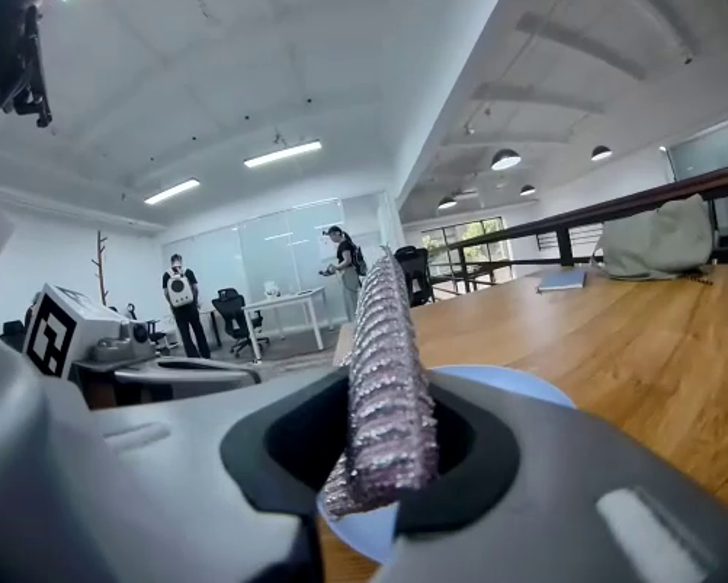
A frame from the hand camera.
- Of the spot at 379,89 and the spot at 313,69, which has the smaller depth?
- the spot at 313,69
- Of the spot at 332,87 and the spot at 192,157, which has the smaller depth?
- the spot at 332,87
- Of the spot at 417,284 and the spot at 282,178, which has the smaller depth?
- the spot at 417,284
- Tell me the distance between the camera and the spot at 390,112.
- 2.77 m
